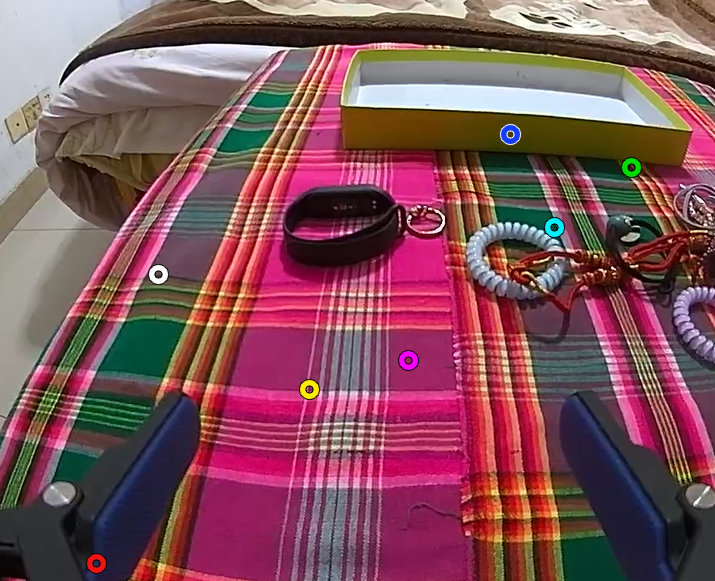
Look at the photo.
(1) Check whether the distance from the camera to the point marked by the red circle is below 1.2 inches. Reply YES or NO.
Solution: NO
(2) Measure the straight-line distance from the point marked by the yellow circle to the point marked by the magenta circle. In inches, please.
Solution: 1.7 inches
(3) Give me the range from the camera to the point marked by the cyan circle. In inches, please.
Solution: 10.1 inches
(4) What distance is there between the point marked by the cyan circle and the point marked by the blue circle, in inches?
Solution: 3.5 inches
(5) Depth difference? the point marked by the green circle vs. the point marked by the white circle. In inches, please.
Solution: 2.6 inches
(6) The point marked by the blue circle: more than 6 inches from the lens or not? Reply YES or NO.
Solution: YES
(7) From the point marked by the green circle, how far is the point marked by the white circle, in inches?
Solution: 13.3 inches
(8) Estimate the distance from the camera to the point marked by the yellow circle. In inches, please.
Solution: 7.5 inches
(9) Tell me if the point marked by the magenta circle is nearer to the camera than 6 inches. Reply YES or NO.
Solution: NO
